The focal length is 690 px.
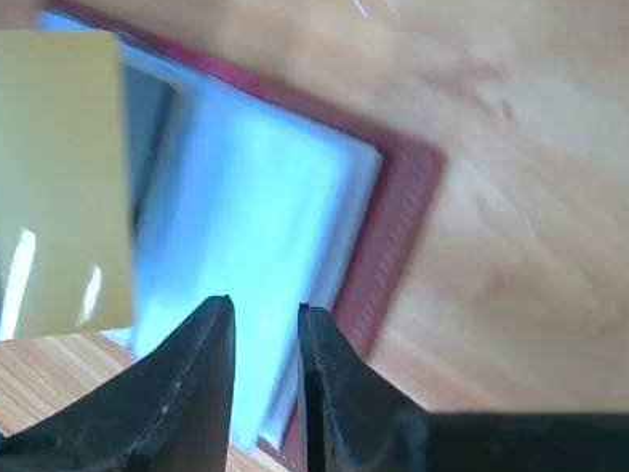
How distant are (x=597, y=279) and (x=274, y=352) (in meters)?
0.090

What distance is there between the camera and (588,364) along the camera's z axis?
16.9 centimetres

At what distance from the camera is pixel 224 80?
0.208 meters

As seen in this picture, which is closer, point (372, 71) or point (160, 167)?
point (372, 71)

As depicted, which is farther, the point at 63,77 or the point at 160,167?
the point at 160,167

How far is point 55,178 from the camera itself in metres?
0.172

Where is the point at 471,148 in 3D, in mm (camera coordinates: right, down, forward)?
(40, -22, 177)

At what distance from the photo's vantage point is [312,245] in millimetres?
188

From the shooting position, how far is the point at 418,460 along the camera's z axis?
0.111 feet

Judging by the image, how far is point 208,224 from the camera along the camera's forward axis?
0.207 meters

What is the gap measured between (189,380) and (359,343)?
0.101 meters

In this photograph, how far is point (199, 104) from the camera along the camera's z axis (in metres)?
0.206

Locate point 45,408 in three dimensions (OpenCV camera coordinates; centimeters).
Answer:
(-10.6, 6.8, 26.8)

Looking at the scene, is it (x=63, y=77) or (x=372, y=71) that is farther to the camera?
(x=372, y=71)

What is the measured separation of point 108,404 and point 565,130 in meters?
0.126

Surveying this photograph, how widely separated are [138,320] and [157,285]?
16mm

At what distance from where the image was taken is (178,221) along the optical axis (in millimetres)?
214

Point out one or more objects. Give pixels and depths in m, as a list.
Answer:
- gold card (28, 181): 0.170 m
